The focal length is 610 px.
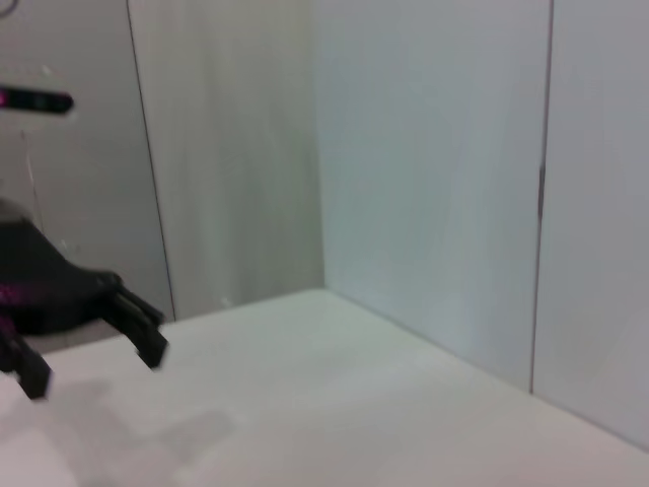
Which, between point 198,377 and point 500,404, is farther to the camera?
point 198,377

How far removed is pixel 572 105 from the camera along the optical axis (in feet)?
1.666

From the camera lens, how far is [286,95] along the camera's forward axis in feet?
3.965

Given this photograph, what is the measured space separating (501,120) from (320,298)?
1.276 feet

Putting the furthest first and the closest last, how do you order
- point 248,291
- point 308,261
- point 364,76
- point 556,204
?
point 248,291, point 308,261, point 364,76, point 556,204

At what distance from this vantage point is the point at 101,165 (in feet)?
5.767

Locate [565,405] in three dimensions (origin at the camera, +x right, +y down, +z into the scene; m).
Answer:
(0.213, 0.146, 0.564)

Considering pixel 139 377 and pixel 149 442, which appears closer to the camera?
pixel 149 442

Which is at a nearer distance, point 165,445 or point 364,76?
point 165,445

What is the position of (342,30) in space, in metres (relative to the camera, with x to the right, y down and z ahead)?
(0.014, -0.265, 0.763)

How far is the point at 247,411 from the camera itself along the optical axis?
59.1 centimetres

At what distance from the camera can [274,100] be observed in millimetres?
1247

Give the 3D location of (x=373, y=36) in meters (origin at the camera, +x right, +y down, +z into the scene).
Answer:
(0.049, -0.241, 0.711)

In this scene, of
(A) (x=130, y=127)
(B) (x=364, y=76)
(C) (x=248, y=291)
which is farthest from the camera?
(A) (x=130, y=127)

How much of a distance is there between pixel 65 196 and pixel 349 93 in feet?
4.001

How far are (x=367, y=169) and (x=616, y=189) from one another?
1.102ft

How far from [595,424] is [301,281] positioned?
0.800 metres

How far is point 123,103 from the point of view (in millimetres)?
1740

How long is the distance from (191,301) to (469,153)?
1.385 m

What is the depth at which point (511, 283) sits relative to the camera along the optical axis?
0.595m

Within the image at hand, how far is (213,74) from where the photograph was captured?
1445 mm

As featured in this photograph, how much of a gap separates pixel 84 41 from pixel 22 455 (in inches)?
53.88

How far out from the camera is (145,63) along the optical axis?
1771 mm
